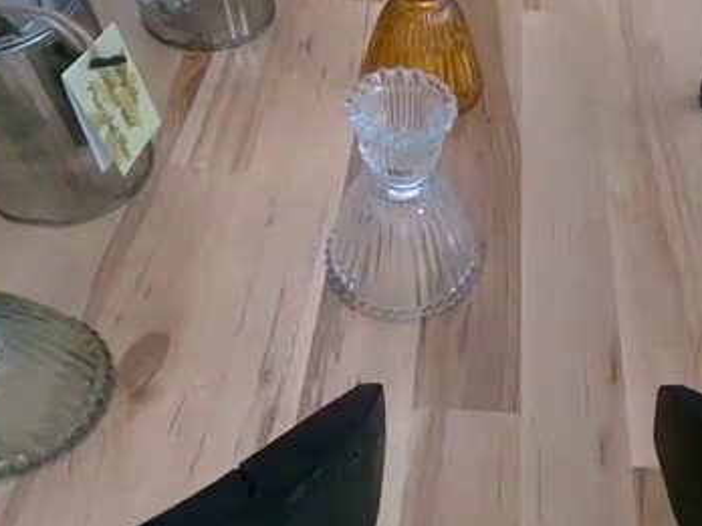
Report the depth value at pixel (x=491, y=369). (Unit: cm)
26.9 cm

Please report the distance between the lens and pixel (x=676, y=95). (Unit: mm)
365 mm

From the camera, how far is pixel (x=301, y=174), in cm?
34.1 cm

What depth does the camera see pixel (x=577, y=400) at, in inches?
10.1 in

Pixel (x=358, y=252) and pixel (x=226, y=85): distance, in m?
0.153 m

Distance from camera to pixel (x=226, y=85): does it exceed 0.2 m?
yes

